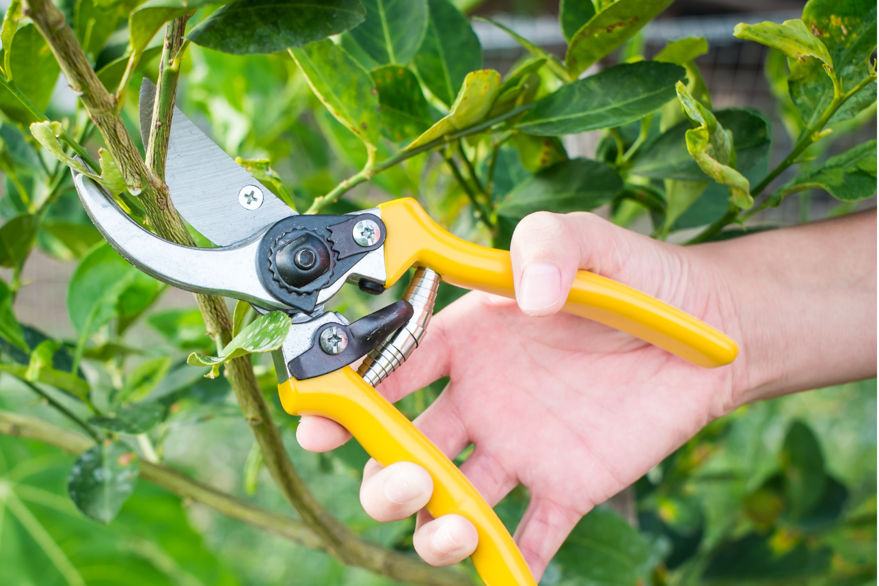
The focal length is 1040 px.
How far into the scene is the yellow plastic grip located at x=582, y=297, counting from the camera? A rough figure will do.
Roughly 12in

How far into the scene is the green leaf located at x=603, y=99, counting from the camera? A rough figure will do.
Roughly 12in

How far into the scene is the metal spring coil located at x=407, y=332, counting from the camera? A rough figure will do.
Roughly 12in

